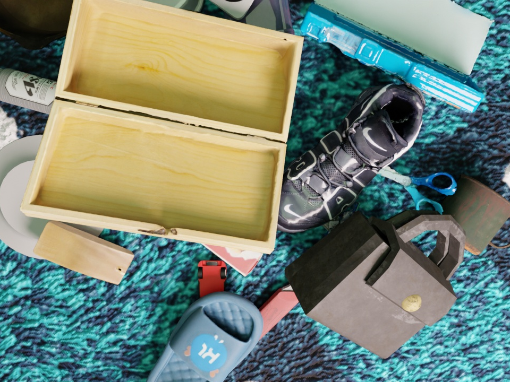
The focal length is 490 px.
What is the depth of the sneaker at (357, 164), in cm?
59.7
